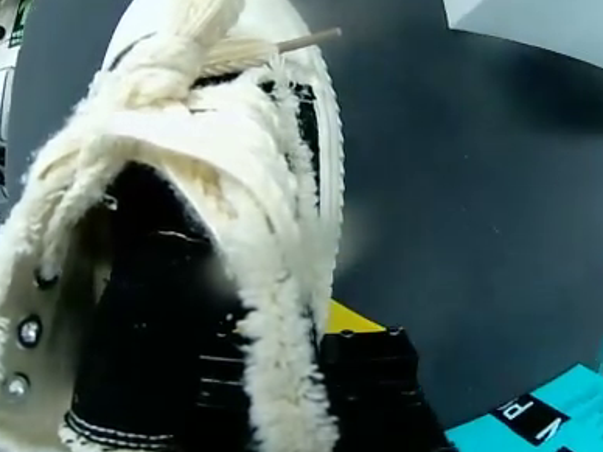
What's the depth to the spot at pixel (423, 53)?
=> 21.4 centimeters or so.
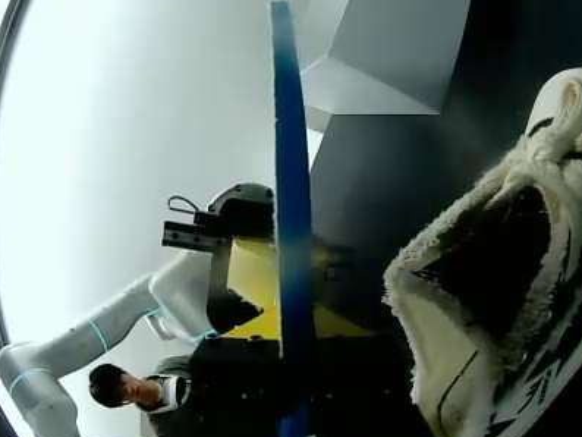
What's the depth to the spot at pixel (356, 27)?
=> 25.0 centimeters or so.
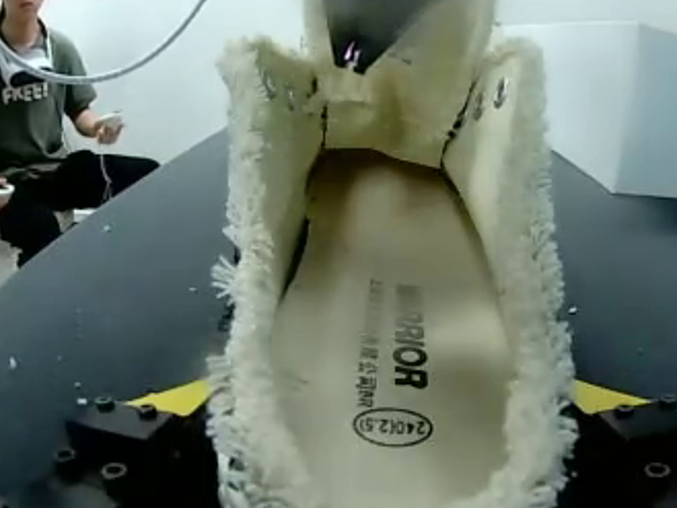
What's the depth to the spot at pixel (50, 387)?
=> 12.3 centimeters or so.
